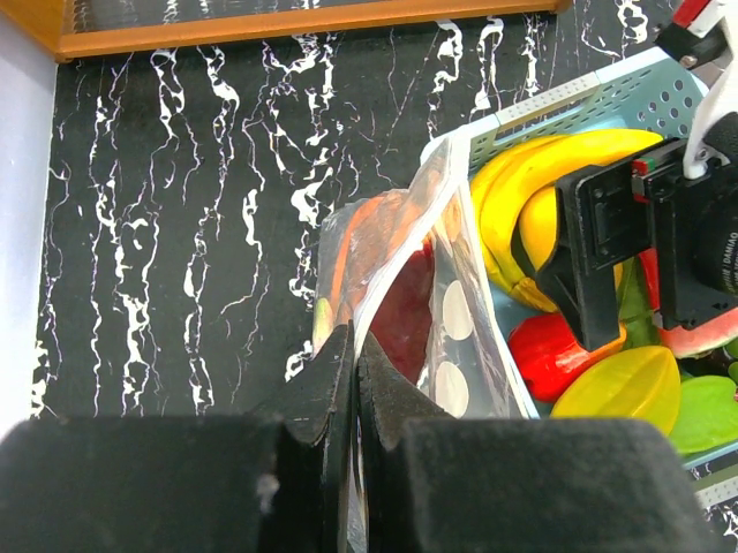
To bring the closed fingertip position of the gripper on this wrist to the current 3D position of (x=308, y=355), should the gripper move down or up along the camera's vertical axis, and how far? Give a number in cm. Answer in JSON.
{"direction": "down", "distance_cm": 4.8}

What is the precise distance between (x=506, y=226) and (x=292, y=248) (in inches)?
7.36

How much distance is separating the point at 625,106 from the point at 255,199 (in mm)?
335

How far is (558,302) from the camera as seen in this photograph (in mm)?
275

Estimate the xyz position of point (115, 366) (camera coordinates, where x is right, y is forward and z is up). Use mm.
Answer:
(-224, 411, -80)

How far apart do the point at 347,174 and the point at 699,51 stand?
28.0cm

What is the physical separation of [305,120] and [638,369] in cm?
33.9

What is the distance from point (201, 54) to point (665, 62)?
0.403 meters

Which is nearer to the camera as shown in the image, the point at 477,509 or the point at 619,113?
the point at 477,509

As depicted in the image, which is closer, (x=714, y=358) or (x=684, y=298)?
(x=684, y=298)

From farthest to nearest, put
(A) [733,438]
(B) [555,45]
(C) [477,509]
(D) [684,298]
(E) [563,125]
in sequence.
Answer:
1. (B) [555,45]
2. (E) [563,125]
3. (A) [733,438]
4. (D) [684,298]
5. (C) [477,509]

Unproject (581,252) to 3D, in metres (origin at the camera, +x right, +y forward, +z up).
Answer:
(0.107, 0.217, 0.013)

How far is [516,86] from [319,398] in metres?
0.412

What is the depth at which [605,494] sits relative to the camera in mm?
29

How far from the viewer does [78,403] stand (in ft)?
1.343

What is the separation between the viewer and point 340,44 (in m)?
0.432

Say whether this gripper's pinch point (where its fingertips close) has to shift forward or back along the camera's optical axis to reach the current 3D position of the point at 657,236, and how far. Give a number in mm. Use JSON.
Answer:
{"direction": "forward", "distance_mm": 59}

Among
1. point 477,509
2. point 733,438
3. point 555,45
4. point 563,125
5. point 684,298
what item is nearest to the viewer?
point 477,509

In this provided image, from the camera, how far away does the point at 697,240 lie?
203 millimetres

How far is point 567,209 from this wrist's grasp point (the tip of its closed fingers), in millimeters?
131

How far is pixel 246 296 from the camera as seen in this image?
409 mm

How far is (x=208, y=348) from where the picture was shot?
40.6cm

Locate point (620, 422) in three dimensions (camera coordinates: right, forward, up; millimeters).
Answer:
(19, 33, -11)

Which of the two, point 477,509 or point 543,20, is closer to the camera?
point 477,509

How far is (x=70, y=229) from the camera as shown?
0.430 metres

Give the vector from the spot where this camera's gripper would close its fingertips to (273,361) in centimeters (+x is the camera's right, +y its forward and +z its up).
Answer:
(-7.5, 25.1, -5.3)

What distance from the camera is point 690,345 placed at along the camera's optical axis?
292 mm
